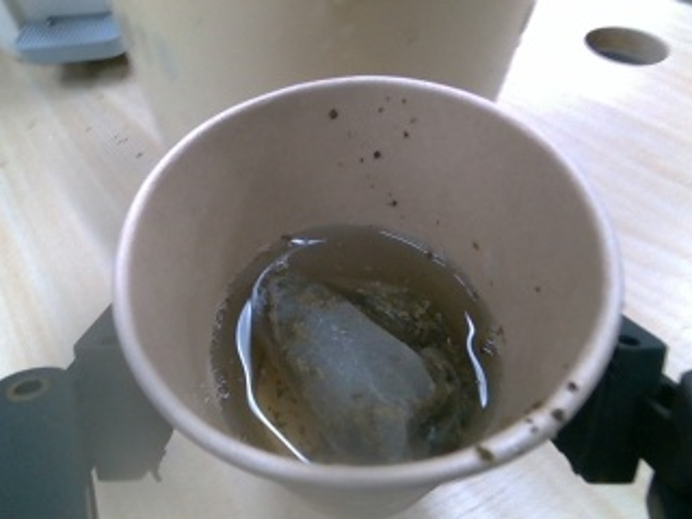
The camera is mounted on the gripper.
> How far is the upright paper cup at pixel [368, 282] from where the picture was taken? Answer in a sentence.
The camera is separated from the upright paper cup at pixel [368, 282] by 10.5 cm.
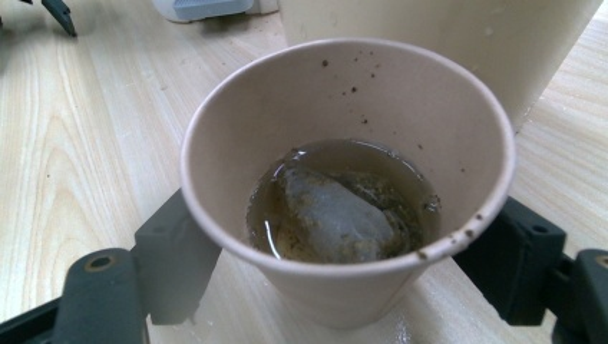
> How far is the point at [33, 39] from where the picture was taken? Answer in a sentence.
The camera is separated from the point at [33, 39] by 32.4 cm.
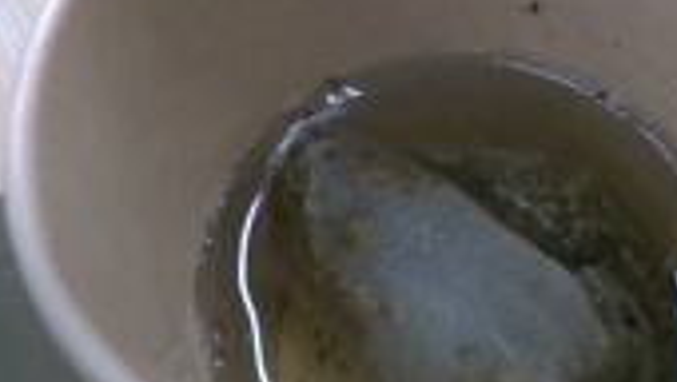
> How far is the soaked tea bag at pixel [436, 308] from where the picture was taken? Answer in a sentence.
The camera is separated from the soaked tea bag at pixel [436, 308] by 8.6 cm.
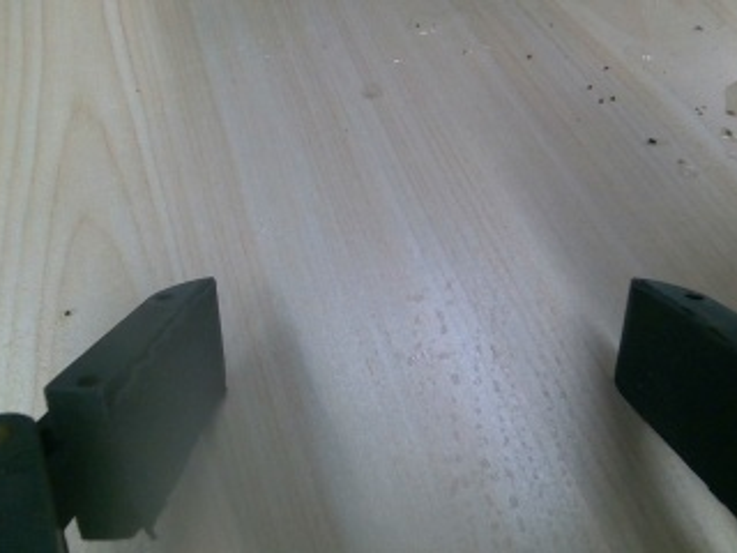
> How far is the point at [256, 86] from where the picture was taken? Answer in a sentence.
The camera is separated from the point at [256, 86] by 14.5 cm.
